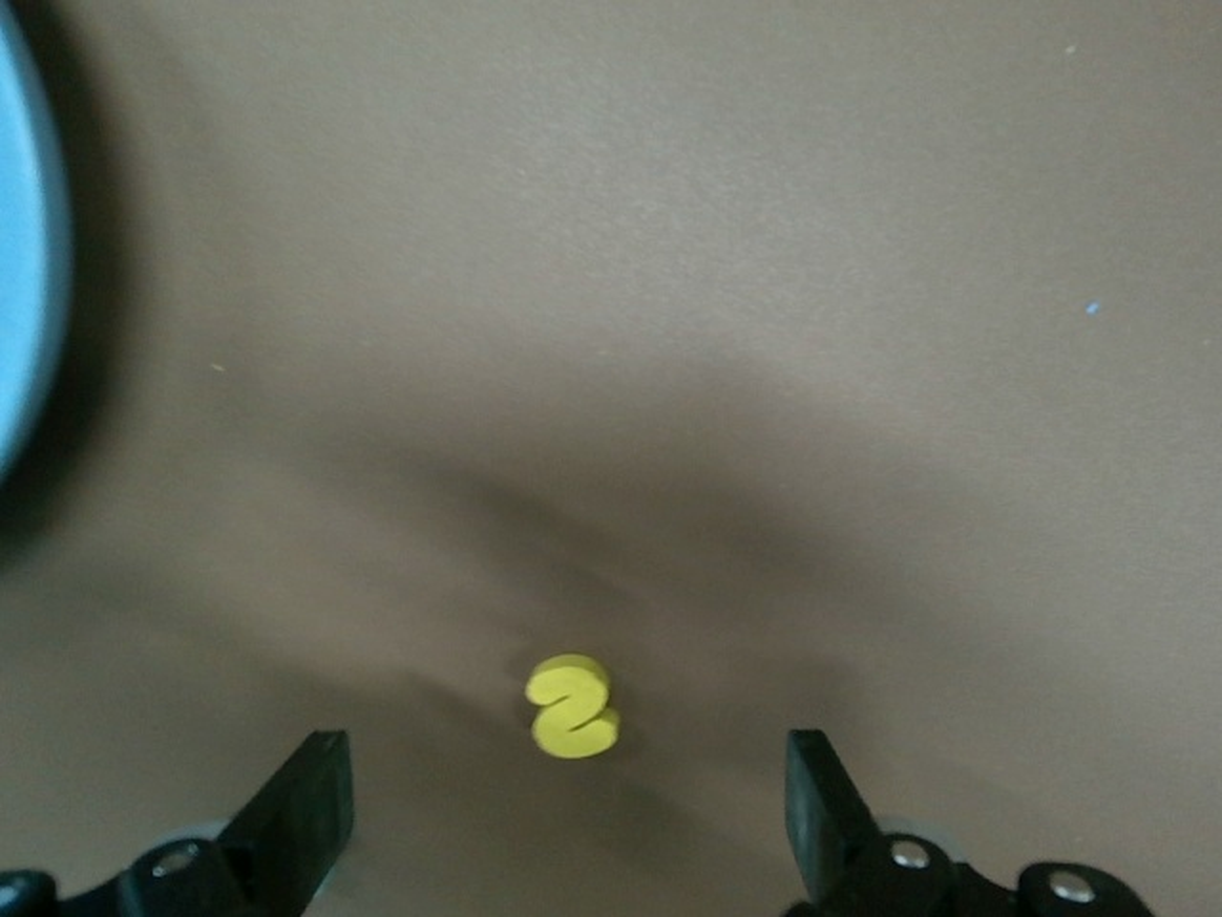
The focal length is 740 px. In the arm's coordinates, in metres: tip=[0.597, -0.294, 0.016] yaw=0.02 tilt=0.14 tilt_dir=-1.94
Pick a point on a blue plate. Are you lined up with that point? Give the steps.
Blue plate: at (35, 239)
Going straight down, the gripper lands at: (581, 692)
Error right in the picture ≈ -0.106 m
Error up in the picture ≈ 0.111 m
Picture right, in the arm's axes = (cos(yaw), sin(yaw)) = (cos(0.02), sin(0.02)) = (1.000, 0.020)
Picture up, in the arm's axes = (-sin(yaw), cos(yaw)) = (-0.020, 1.000)
Move = error right · picture right + error up · picture up = -0.106 · (1.000, 0.020) + 0.111 · (-0.020, 1.000) = (-0.108, 0.109) m
Target = tip + move = (0.597, -0.294) + (-0.108, 0.109) = (0.489, -0.185) m
Length of the move = √((-0.108)² + 0.109²) = 0.153 m
Lined up (within 0.02 m)? 0.153 ≥ 0.02, so no
